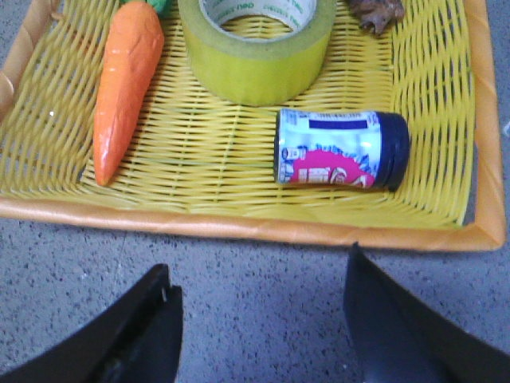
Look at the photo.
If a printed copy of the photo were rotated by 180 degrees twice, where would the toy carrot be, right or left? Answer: left
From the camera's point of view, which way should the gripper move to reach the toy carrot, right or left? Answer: left
